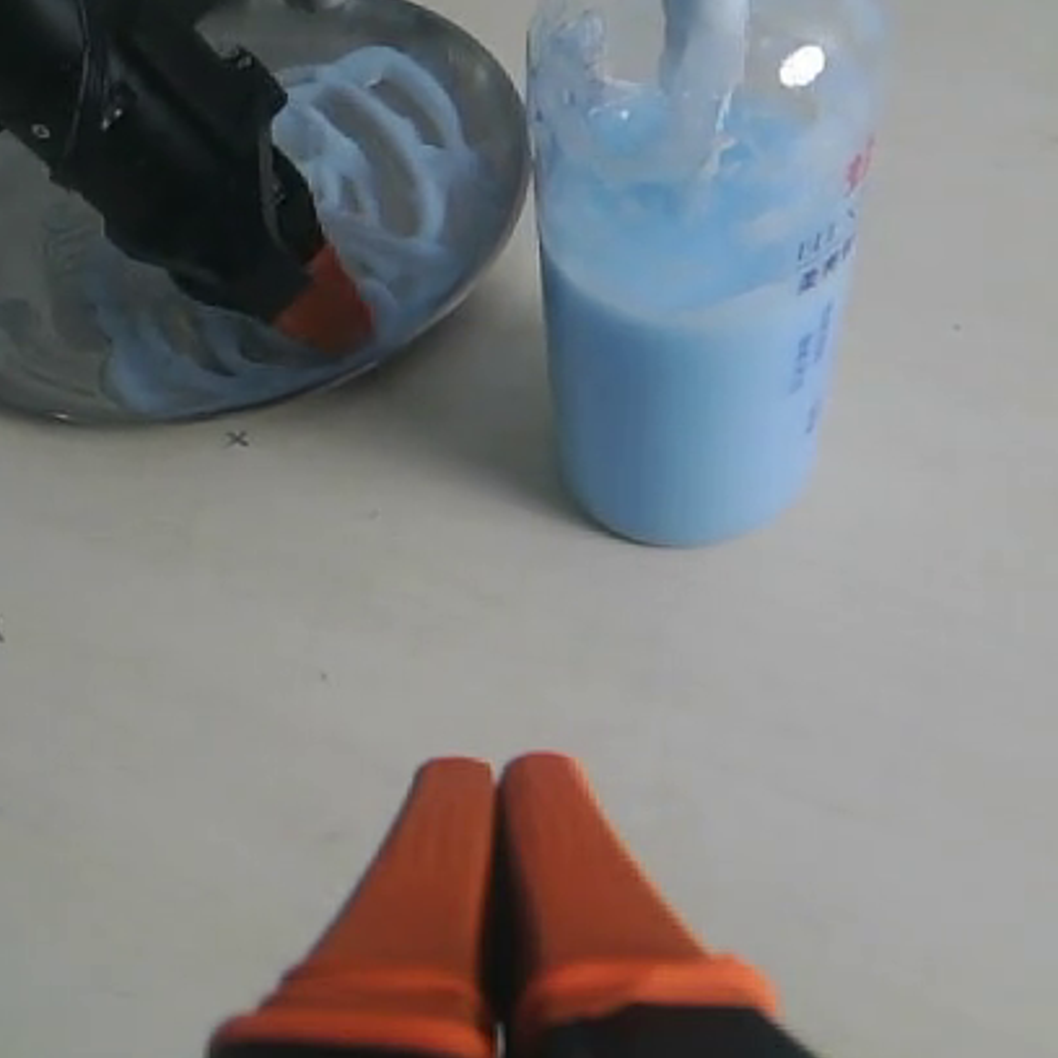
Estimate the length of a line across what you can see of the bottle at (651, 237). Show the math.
Physical size ≈ 8.0 cm
Endpoints: (540, 237), (857, 237)
Size in the image = 857 - 540 = 317 px
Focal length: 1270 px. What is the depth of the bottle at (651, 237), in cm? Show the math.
Depth = focal length * physical size / size in the image = 1270 * 8.0 / 317 = 32.1 cm
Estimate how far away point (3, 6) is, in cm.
36.1
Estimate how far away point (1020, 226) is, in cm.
48.0
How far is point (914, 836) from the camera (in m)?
0.357
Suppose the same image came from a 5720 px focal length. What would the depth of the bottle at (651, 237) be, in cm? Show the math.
Depth = focal length * physical size / size in the image = 5720 * 8.0 / 317 = 144.4 cm
